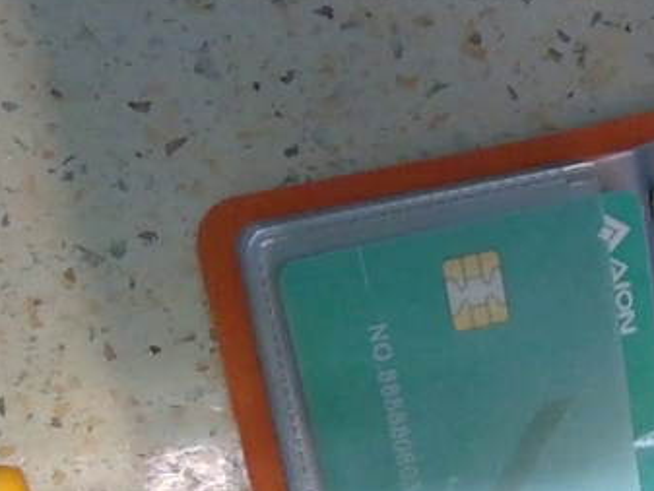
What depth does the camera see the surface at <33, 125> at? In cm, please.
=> 11.6 cm
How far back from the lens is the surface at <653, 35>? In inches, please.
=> 4.5 in
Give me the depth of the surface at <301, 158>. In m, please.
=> 0.118 m
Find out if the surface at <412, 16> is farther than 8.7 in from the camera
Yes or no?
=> no
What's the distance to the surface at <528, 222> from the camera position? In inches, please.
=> 4.3 in
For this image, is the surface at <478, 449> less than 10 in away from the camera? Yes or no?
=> yes
